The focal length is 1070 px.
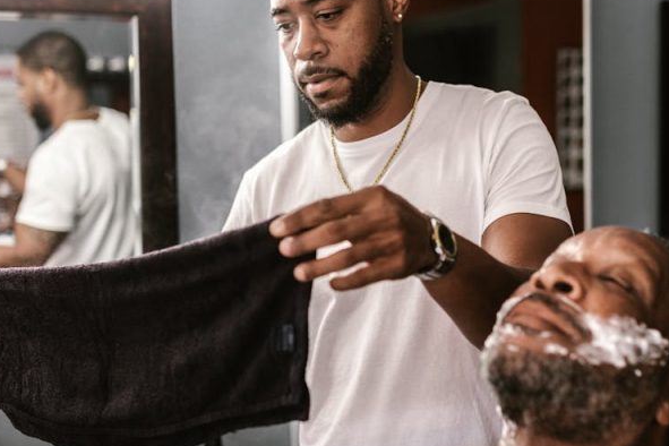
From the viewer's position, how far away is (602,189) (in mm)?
2895

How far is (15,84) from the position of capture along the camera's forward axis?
7.40 ft

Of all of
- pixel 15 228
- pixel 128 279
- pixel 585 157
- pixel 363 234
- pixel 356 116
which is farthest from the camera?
pixel 585 157

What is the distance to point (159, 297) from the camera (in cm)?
150

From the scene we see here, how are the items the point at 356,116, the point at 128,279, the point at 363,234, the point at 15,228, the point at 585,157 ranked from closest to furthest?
the point at 363,234
the point at 128,279
the point at 356,116
the point at 15,228
the point at 585,157

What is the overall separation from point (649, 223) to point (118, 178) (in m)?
1.50

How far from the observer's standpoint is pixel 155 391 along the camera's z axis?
153cm

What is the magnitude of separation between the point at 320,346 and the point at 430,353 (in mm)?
196

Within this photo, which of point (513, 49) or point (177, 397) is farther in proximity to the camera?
point (513, 49)

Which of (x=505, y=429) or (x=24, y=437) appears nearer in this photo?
(x=505, y=429)

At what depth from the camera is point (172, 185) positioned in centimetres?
240

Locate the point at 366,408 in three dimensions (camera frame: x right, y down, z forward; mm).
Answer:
(53, 307, 1761)

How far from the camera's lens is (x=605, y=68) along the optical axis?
2.89 meters

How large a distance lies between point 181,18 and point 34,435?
116cm

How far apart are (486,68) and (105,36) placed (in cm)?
90

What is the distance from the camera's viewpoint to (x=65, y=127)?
7.56ft

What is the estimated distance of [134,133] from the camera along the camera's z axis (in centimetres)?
237

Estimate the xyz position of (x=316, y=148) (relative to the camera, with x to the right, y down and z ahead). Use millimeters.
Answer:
(-31, -130, 1884)

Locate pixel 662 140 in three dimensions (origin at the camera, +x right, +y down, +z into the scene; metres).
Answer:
(0.92, -0.23, 2.93)

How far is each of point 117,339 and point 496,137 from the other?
688 mm

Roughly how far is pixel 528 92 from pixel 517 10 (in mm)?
206

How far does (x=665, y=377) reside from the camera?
4.36 feet
